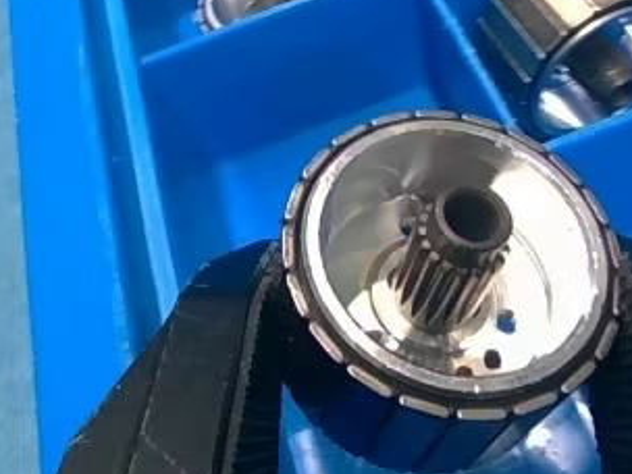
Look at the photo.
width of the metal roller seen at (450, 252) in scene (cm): 3.4
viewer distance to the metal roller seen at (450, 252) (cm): 8.0
